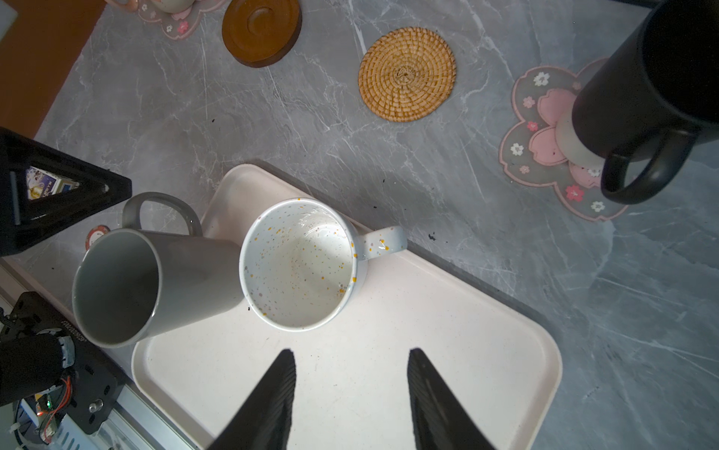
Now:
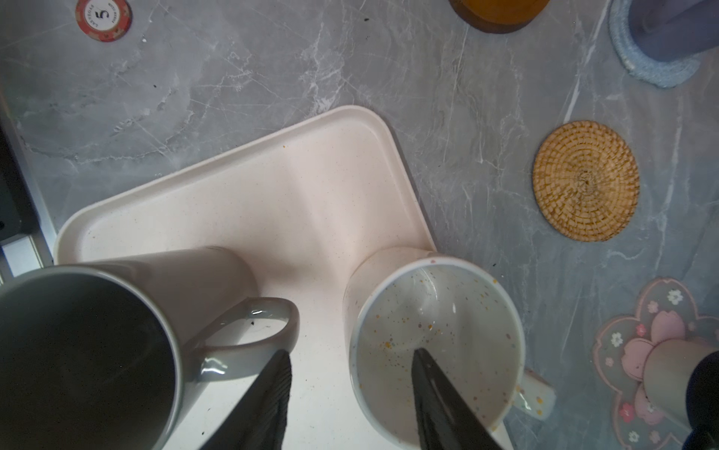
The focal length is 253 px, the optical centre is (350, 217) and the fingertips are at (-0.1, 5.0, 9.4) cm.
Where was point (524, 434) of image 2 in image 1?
[499, 276]
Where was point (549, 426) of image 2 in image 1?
[515, 255]
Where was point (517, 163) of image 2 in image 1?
[352, 107]
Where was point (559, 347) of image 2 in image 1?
[476, 192]
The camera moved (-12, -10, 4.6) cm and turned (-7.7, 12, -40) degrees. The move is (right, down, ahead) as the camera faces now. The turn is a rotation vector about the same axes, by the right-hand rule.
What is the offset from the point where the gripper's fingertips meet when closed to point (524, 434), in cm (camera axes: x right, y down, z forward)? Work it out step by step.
In image 1: (499, 276)
Lens distortion: small
Without the rotation = (499, 276) rotated by (7.7, -12, 40) degrees = (382, 296)
Disparity in x = 382 − 524 = -142 px
Pixels from centre = 382 − 350 = 32 px
Depth = (focal length × move right − pixels from centre × move ahead) ÷ disparity = (253 × (-12) − 32 × 4.6) ÷ (-142) = (-3036 − 147.2) ÷ (-142) = -3183.2 ÷ (-142) = 22.4 cm
Right of the camera ≈ 15.5 cm
Down from the camera ≈ 18.0 cm
From the fingertips = (right, down, depth) − fingertips = (15.5, 18.0, 22.4) − (-0.1, 5.0, 9.4) = (15.6, 13.0, 13.0) cm
Between the fingers? no
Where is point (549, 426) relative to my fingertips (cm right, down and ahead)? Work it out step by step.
In image 1: (515, 255)
Lens distortion: small
Without the rotation = (515, 255) rotated by (7.7, -12, 40) degrees = (404, 290)
Disparity in x = 404 − 549 = -145 px
Pixels from centre = 404 − 350 = 54 px
Depth = (focal length × move right − pixels from centre × move ahead) ÷ disparity = (253 × (-12) − 54 × 4.6) ÷ (-145) = (-3036 − 248.4) ÷ (-145) = -3284.4 ÷ (-145) = 22.7 cm
Right of the camera ≈ 17.9 cm
Down from the camera ≈ 17.6 cm
From the fingertips = (right, down, depth) − fingertips = (17.9, 17.6, 22.7) − (-0.1, 5.0, 9.4) = (18.0, 12.6, 13.3) cm
Between the fingers? no
